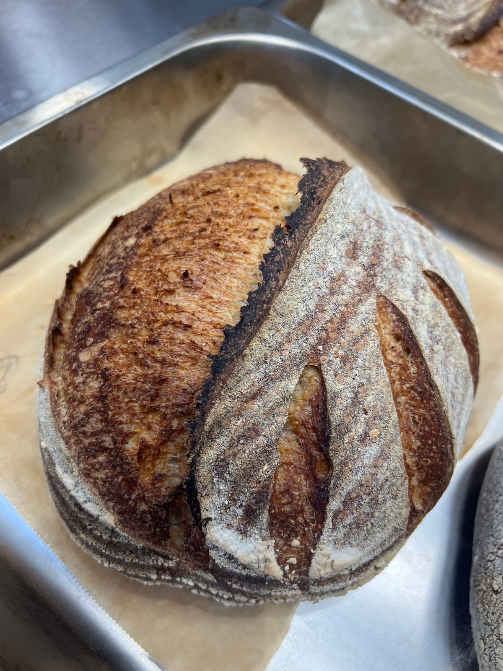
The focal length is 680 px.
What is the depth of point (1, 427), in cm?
36.4
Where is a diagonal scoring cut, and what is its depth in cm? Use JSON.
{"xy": [416, 412], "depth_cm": 29.6}
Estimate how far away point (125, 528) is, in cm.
28.9
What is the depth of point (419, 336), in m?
0.301
